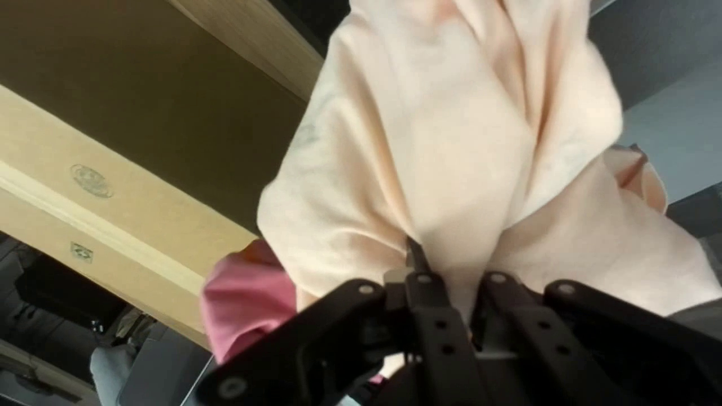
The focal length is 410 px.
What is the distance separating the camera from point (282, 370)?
3.48 inches

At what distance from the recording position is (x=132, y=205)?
1.630ft

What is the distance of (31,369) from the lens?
238.1cm

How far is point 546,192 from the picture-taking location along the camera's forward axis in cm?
14.0

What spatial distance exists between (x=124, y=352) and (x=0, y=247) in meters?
1.606

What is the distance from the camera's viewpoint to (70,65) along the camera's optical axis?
1.505ft

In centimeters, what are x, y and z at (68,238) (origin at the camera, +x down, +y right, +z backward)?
(4.8, -42.5, -59.9)

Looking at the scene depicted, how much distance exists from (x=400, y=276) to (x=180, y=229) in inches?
17.19

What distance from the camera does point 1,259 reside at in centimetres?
269.7

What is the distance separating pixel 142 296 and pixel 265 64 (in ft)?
1.406

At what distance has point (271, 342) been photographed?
9.7 cm

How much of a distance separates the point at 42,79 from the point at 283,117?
279 mm

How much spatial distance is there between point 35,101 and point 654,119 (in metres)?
0.846

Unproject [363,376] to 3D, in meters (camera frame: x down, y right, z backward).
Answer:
(0.049, 0.000, -0.118)

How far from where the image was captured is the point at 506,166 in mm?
136

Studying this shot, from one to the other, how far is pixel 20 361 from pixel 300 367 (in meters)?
3.052

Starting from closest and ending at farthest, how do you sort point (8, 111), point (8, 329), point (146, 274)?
point (8, 111) < point (146, 274) < point (8, 329)

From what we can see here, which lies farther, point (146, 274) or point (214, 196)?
point (146, 274)

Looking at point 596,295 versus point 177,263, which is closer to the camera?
point 596,295

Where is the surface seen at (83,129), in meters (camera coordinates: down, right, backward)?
(-0.079, -0.289, -0.428)

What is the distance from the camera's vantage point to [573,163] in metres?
0.139

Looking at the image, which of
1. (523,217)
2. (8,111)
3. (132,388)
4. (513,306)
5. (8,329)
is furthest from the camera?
(8,329)

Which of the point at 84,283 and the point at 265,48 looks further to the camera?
the point at 84,283
